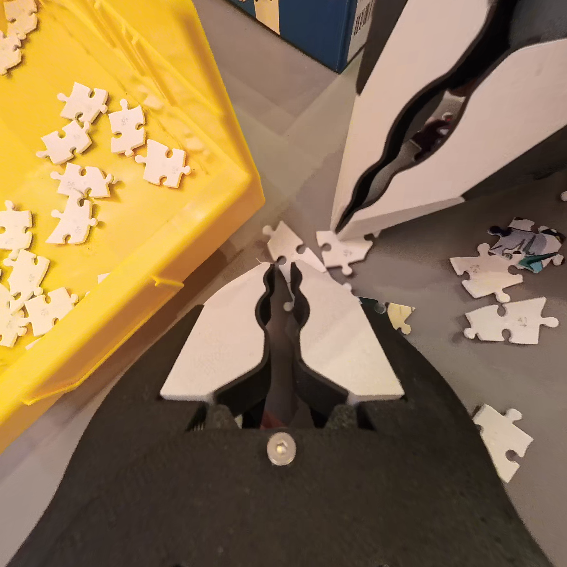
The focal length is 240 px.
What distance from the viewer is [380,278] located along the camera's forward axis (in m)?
0.141

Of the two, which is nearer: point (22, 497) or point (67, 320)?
point (67, 320)

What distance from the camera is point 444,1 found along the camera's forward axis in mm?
69

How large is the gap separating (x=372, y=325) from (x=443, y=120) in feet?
0.480

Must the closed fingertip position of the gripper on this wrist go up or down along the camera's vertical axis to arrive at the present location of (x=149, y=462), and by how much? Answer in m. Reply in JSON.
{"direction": "down", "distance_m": 0.046}

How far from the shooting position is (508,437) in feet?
0.406

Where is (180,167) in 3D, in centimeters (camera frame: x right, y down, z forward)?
(-6.8, -7.6, 15.6)

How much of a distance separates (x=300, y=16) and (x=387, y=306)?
18.1 cm

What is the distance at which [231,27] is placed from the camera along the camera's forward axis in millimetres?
171

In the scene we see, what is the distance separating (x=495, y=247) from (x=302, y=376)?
139 millimetres

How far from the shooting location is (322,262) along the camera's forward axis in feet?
0.477

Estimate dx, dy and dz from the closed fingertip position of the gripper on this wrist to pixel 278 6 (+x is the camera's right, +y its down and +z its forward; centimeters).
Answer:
(-0.3, -16.1, 0.4)

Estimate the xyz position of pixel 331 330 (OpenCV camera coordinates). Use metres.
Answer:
(0.016, 0.016, 0.082)

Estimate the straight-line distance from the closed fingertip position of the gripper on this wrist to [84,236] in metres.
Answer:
0.133

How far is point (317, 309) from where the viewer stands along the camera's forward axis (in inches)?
3.56

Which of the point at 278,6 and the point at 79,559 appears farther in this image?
the point at 278,6

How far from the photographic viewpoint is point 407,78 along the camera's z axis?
0.082 meters

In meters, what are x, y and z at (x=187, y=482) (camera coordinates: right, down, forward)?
(-0.018, 0.037, 0.044)

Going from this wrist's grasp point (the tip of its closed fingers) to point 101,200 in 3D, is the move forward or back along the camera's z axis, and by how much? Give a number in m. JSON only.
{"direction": "forward", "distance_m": 0.019}

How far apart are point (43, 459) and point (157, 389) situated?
0.544 ft

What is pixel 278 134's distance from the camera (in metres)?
0.158

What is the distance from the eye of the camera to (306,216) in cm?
15.0

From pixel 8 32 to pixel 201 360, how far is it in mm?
307

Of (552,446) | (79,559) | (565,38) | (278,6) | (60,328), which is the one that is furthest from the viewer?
(278,6)

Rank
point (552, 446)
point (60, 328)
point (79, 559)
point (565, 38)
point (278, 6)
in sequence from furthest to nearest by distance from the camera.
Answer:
point (278, 6) → point (552, 446) → point (60, 328) → point (565, 38) → point (79, 559)

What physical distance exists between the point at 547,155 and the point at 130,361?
21.0 cm

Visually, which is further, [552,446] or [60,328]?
[552,446]
